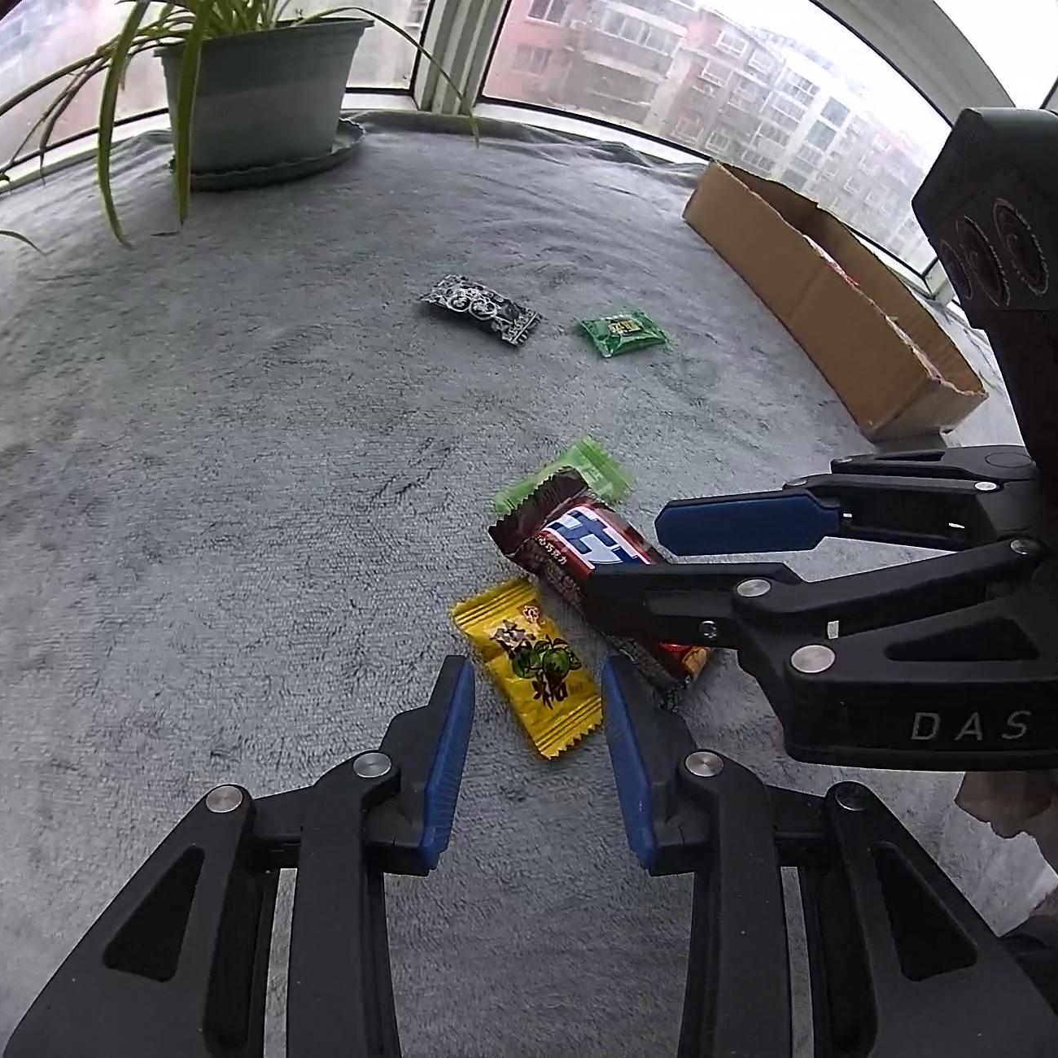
<question>If a gradient fades the image to black at its bottom edge, which of the light green packet at (599,468) or the yellow candy packet at (549,688) would be dimmed more?</question>
<answer>the yellow candy packet</answer>
<question>With y pointing up, when moving the mouse from the yellow candy packet at (549,688) to the light green packet at (599,468), is the vertical offset positive or negative?</question>
<answer>positive</answer>
